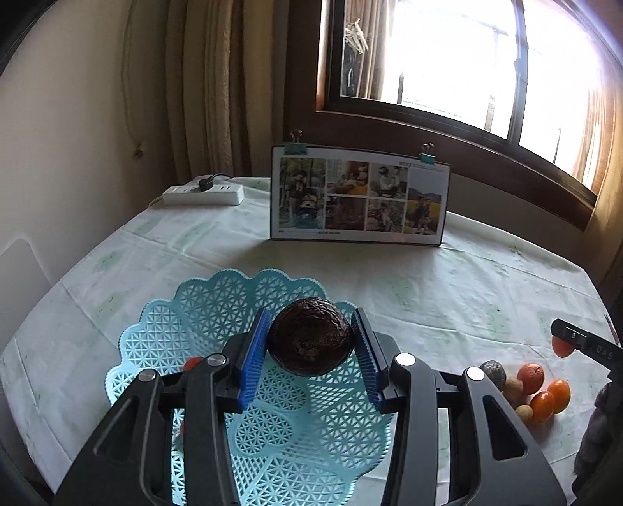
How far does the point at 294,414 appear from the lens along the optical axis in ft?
0.54

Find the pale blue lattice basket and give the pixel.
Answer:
[210,307]

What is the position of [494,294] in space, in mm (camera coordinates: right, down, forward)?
(286, 60, 285)

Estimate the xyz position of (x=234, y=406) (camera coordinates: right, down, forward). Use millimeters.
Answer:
(-24, 48, 63)

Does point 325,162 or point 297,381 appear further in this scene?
point 325,162

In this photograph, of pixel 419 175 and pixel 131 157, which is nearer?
pixel 419 175

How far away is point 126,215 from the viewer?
0.62 meters

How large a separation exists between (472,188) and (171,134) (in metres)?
1.01

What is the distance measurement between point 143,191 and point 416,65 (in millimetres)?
1108

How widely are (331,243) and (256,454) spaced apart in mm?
299

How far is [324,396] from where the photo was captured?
0.17 metres

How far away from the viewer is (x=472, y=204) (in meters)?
0.65

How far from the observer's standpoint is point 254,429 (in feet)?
0.50

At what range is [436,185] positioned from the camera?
34.5 cm

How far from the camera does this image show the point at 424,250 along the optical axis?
0.37m

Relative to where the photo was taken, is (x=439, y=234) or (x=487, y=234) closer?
(x=439, y=234)

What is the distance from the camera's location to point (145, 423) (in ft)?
0.14

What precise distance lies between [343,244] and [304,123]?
1.806ft
